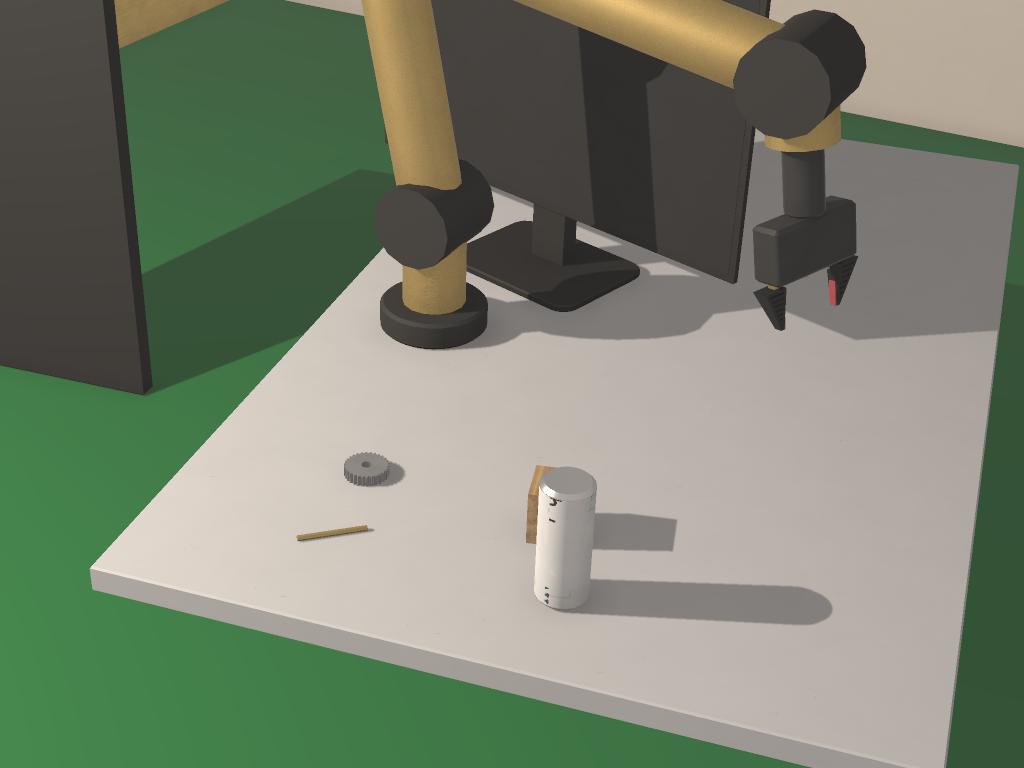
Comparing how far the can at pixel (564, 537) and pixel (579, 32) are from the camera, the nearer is the can at pixel (564, 537).
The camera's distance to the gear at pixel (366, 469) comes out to 5.5 feet.
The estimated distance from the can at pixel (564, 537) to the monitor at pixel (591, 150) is 2.2 feet.
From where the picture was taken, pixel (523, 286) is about 6.7 feet away.
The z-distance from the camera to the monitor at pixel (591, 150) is 6.5 feet.
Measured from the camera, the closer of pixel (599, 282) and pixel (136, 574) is pixel (136, 574).
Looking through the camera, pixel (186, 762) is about 7.1 feet away.
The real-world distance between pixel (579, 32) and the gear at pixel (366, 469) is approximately 2.0 feet.
